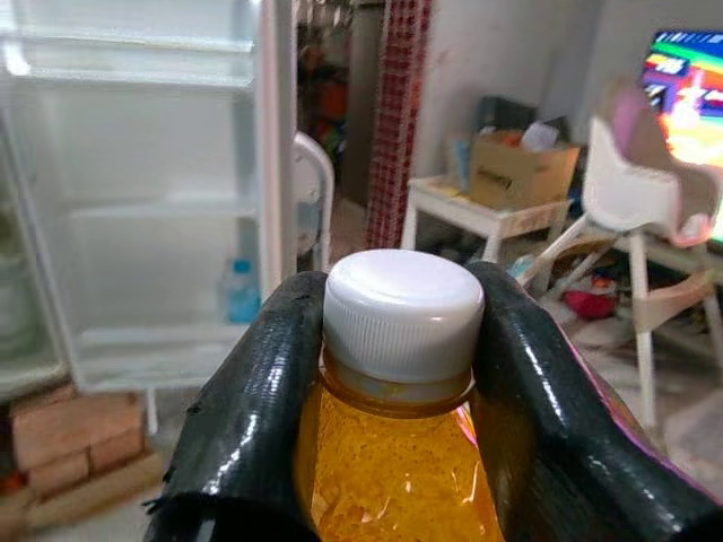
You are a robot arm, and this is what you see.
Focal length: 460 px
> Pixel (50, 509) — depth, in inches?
Estimated at 33.6 in.
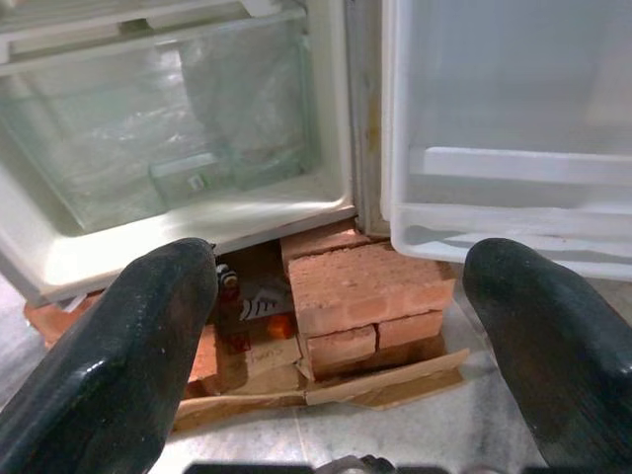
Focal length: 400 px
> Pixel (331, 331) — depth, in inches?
Estimated at 20.9 in.
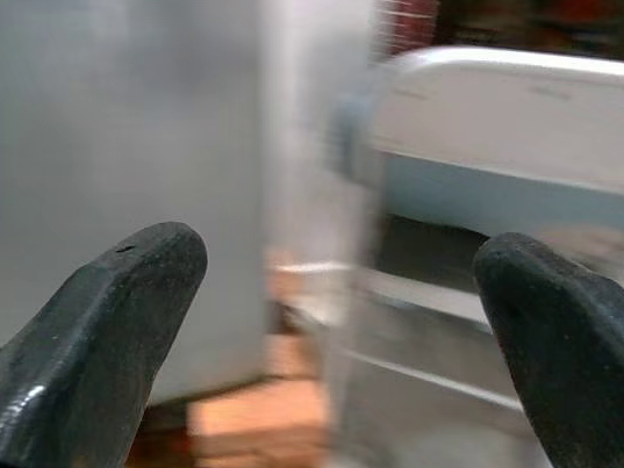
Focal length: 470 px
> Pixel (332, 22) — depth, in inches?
Estimated at 35.1 in.
